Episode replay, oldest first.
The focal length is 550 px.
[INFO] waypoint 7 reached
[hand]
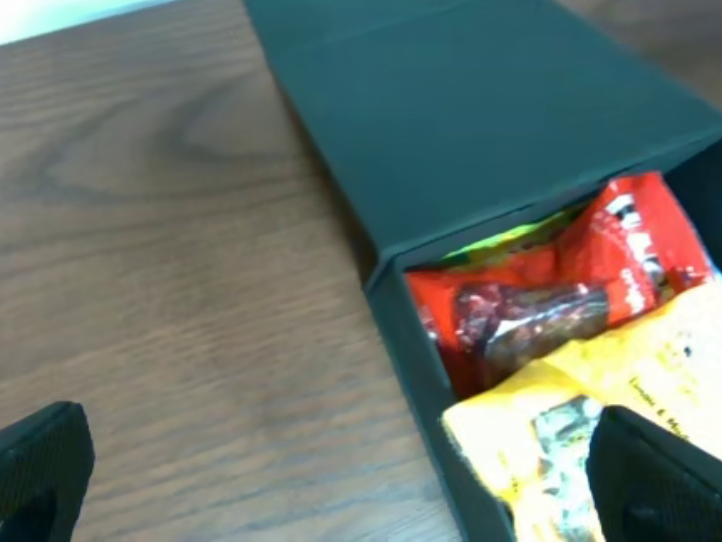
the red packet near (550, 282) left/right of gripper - Right
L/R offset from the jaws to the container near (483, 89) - 8.6 centimeters right
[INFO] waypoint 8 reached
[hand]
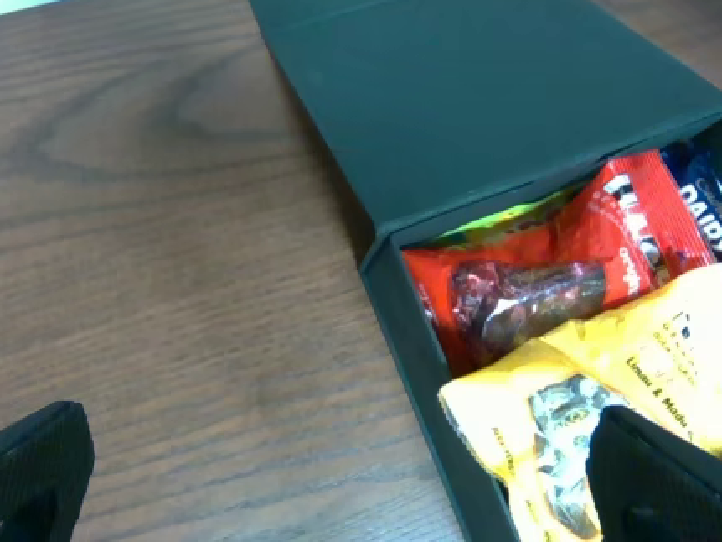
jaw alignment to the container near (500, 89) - 9.0 centimeters right / 1.6 centimeters up
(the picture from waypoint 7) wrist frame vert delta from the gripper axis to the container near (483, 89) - 1.2 centimeters up
